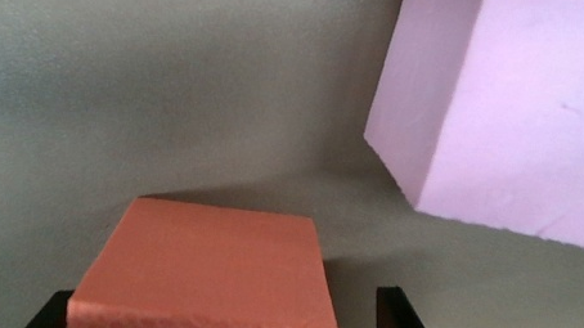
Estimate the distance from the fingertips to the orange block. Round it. 5 cm.
